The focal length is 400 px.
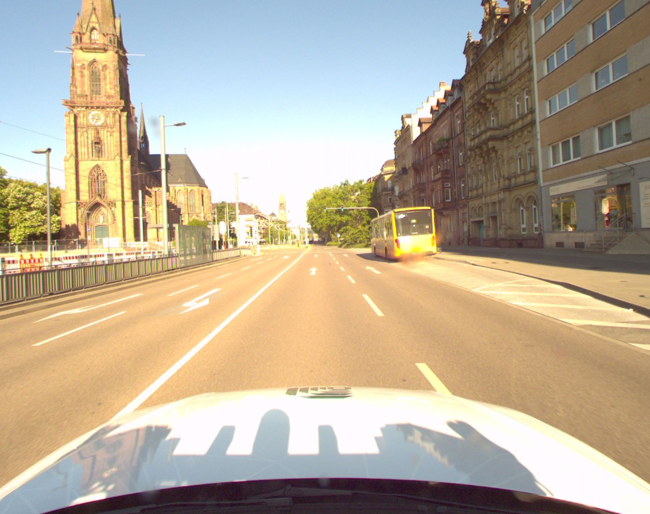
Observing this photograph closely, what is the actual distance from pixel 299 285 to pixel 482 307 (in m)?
6.58

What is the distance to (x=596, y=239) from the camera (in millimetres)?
23367

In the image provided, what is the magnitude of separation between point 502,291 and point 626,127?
56.0 feet

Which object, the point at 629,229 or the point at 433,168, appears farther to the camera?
the point at 433,168

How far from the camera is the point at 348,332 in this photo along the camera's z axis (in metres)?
6.71

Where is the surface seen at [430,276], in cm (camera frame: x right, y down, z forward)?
(406, 72, 1570)

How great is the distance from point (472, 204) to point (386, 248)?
1759cm

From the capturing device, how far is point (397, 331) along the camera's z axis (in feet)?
21.9

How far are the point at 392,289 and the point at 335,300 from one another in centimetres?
236

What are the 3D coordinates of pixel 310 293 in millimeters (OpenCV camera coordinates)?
(-429, 1000, 11526)

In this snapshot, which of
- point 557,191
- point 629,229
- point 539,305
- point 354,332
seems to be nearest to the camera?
point 354,332

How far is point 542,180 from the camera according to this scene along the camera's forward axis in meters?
28.3

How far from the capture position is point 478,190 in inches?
1559

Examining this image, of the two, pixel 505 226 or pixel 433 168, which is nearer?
pixel 505 226

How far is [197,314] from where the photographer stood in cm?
885

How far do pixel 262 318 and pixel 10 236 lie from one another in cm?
7775

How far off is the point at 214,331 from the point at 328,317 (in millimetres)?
2184

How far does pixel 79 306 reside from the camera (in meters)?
11.5

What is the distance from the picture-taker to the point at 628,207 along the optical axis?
21.3 metres

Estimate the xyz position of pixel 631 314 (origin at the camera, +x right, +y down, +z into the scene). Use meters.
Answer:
(5.35, 0.97, 7.26)

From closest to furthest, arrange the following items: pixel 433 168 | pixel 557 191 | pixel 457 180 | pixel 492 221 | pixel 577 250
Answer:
pixel 577 250
pixel 557 191
pixel 492 221
pixel 457 180
pixel 433 168

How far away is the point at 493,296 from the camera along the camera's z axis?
10.1m

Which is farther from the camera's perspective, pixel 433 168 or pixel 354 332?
pixel 433 168
